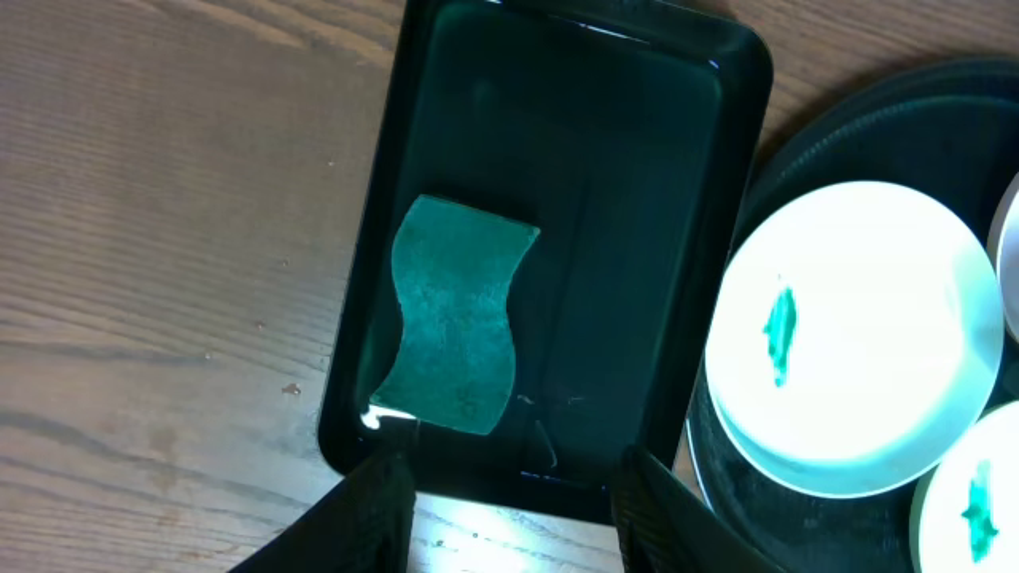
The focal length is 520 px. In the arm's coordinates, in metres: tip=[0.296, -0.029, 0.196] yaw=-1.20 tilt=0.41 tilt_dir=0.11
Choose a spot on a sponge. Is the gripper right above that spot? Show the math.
Sponge: at (459, 333)
Where the gripper would land: (474, 329)
Error right in the image ≈ -0.008 m
Error up in the image ≈ -0.002 m
Image right, in the arm's axes = (cos(yaw), sin(yaw)) = (cos(-1.20), sin(-1.20)) = (0.362, -0.932)
Image up, in the arm's axes = (-sin(yaw), cos(yaw)) = (0.932, 0.362)
Move = error right × image right + error up × image up = -0.008 × (0.362, -0.932) + (-0.002) × (0.932, 0.362) = (-0.005, 0.007) m
Target = tip + move = (0.296, -0.029) + (-0.005, 0.007) = (0.291, -0.022) m
Distance to move = √((-0.005)² + 0.007²) = 0.009 m
Lined up (within 0.02 m)? 0.009 < 0.02, so yes
